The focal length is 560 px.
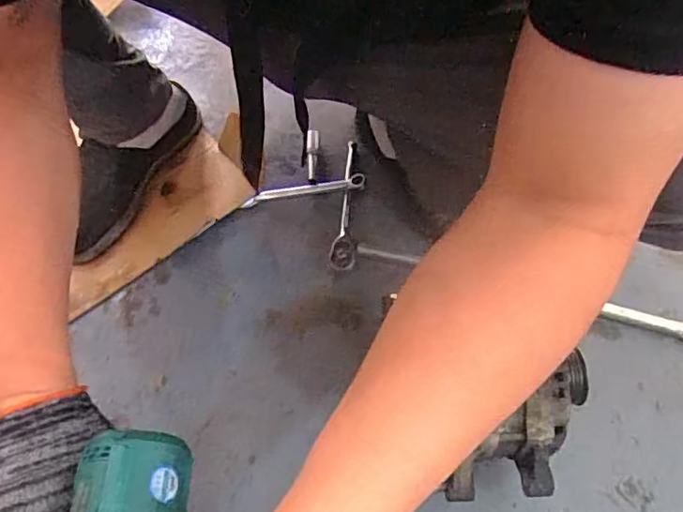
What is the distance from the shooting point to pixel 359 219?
67.8 cm

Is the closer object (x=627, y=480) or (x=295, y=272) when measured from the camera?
(x=627, y=480)

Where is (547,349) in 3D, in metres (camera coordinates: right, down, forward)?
(0.102, 0.046, 0.279)

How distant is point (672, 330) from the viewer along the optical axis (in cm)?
61.9

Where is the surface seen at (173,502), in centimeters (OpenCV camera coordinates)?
(-9.3, 13.6, 31.0)

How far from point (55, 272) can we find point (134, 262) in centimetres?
29.7

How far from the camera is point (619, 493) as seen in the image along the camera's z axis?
21.44 inches

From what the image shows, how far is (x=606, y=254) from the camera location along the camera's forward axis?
278mm

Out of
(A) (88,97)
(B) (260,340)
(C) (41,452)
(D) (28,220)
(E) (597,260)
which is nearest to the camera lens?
(E) (597,260)

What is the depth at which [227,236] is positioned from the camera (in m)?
0.682

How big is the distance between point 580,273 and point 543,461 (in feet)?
0.852

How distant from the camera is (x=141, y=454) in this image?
30.8 cm

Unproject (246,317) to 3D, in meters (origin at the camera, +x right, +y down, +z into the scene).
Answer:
(-0.108, 0.070, 0.638)

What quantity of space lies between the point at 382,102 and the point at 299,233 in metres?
0.204

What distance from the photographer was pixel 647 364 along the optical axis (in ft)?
1.985

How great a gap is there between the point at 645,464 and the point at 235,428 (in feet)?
1.349

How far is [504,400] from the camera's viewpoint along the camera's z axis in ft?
0.916

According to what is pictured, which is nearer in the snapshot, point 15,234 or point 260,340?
point 15,234

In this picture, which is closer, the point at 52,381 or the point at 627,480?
the point at 52,381

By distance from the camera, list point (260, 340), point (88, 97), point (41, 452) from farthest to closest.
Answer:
1. point (260, 340)
2. point (88, 97)
3. point (41, 452)

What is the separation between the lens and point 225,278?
66.0 cm

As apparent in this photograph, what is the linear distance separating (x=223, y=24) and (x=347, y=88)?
0.132m
